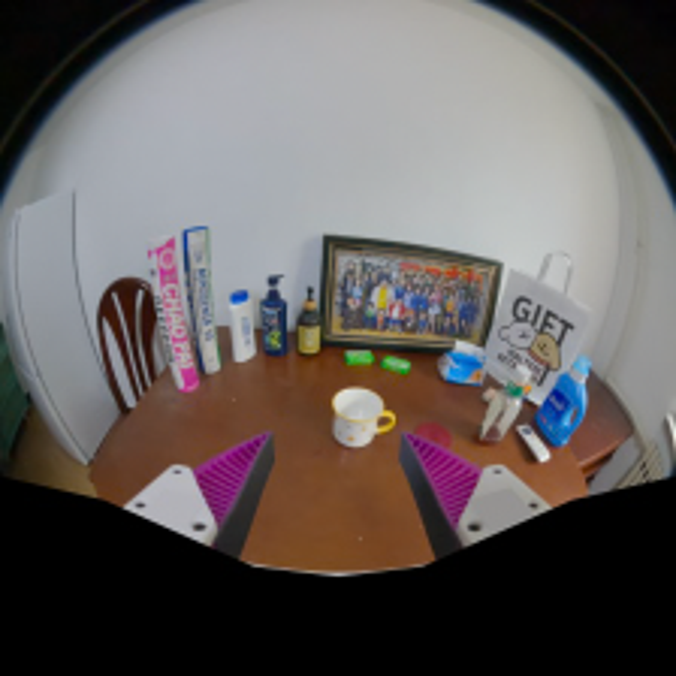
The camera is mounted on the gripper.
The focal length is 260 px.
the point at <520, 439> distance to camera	52.2 cm.
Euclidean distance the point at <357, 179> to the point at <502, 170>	53.8 cm.
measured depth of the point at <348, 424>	47.0 cm.
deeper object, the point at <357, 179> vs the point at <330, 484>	The point at <357, 179>.
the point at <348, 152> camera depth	65.2 cm.
